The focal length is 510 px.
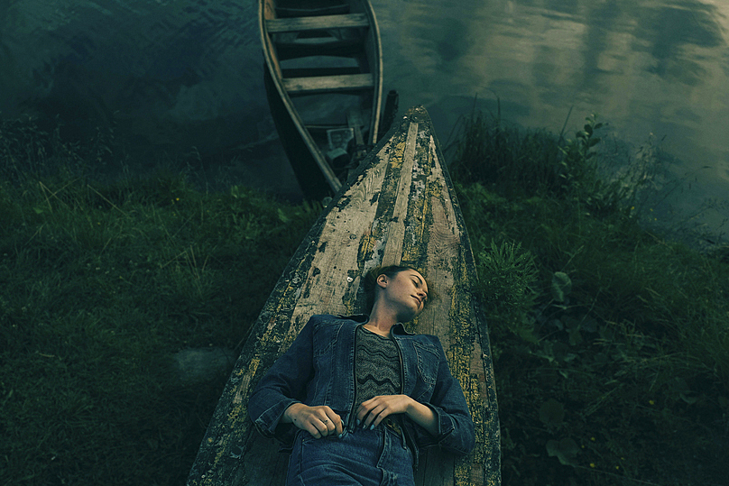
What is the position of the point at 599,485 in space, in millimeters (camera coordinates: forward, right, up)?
(2739, 1261, -1297)

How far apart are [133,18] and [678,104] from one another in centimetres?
932

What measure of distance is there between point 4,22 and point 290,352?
368 inches

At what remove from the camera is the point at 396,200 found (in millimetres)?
3796

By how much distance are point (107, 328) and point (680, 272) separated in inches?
171

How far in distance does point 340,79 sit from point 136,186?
2.77 metres

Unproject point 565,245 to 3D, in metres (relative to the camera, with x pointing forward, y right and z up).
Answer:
(4.07, 1.63, -0.02)

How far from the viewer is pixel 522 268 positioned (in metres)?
3.79

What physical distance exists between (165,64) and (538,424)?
25.4ft

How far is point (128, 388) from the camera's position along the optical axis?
9.96 feet

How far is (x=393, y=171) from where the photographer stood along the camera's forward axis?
4.05 m

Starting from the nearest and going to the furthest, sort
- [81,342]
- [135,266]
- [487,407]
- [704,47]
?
[487,407], [81,342], [135,266], [704,47]

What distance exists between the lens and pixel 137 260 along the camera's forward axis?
12.7 ft

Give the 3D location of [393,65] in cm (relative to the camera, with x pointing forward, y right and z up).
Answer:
(865, 51, 309)

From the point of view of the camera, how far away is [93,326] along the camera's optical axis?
3.31m

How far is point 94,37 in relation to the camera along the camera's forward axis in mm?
8418

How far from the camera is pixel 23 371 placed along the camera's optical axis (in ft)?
9.96

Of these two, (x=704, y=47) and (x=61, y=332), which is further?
(x=704, y=47)

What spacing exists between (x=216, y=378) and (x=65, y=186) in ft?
9.21

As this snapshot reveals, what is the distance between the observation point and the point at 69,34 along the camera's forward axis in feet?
27.6

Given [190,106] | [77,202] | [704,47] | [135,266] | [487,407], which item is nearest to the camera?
[487,407]

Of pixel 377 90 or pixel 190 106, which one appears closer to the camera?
pixel 377 90

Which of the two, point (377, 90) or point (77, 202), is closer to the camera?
point (77, 202)
